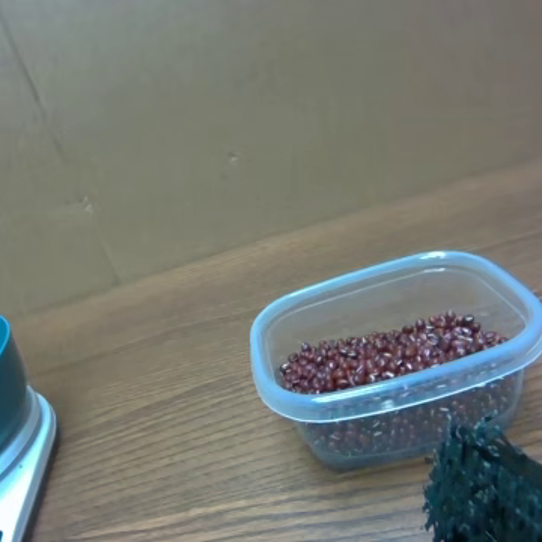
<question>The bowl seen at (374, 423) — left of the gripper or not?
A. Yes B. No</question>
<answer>B</answer>
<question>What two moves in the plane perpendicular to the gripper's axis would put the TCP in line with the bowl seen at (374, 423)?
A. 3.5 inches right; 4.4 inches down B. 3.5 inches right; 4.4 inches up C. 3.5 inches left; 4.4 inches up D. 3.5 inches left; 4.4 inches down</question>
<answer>A</answer>
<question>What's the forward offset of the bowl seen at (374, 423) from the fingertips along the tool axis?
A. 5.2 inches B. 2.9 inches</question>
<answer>A</answer>
